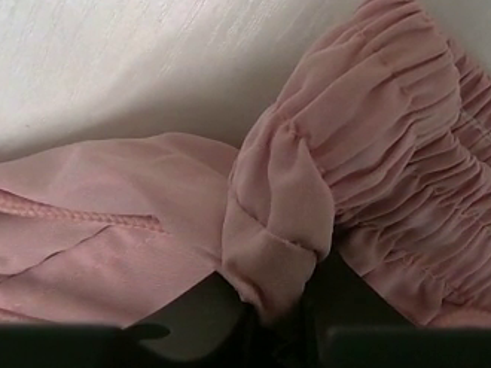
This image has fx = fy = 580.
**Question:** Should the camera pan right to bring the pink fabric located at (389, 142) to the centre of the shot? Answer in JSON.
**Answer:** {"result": "yes"}

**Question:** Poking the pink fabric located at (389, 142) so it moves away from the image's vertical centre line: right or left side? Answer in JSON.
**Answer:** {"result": "left"}

